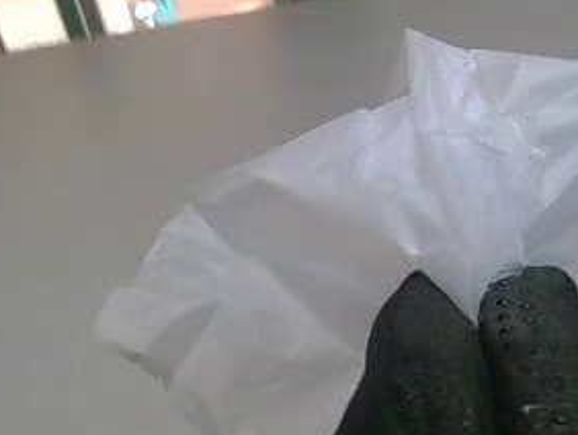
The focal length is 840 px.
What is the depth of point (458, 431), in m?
0.07
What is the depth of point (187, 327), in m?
0.12
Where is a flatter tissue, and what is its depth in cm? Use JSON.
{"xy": [482, 173], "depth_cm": 10.6}
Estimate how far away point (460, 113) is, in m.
0.11
